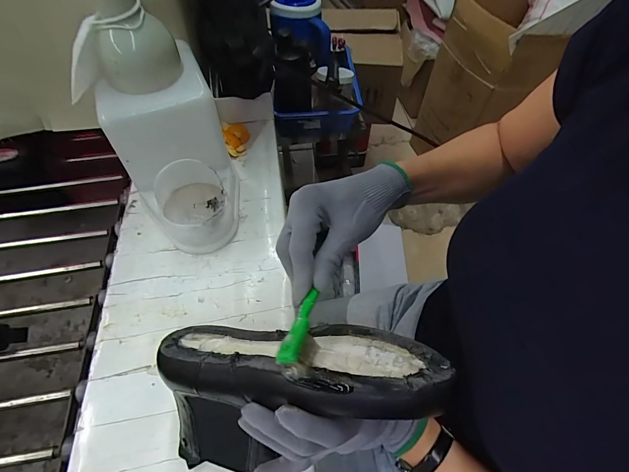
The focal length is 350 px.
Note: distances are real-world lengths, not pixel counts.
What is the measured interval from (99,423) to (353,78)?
82.3 centimetres

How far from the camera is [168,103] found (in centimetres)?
40.6

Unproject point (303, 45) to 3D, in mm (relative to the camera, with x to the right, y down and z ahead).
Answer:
(-24, -409, 747)

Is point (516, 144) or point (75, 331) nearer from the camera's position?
point (516, 144)

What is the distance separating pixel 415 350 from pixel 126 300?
0.35 m

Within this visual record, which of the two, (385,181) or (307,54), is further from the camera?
(307,54)

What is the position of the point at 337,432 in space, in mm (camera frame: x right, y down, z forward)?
(15, 127, 225)

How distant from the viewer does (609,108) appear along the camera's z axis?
21.5cm

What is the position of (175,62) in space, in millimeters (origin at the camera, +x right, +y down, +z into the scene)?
(-170, -213, 425)

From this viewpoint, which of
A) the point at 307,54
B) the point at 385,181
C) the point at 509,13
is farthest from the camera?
the point at 509,13

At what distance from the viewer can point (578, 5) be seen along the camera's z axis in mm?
1000

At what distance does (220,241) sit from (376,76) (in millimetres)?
911

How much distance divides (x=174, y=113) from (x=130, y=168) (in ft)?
0.32

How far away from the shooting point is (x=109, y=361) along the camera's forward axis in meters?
0.39

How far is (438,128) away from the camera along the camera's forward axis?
1.44 meters

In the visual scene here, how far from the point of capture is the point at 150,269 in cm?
45.8

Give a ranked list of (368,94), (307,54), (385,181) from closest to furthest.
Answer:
(385,181), (307,54), (368,94)

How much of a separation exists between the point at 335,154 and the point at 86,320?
1.18 m

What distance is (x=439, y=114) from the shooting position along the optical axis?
1423mm

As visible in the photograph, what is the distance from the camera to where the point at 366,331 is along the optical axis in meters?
0.28

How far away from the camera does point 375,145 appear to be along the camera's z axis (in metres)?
1.76

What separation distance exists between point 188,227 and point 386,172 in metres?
0.25
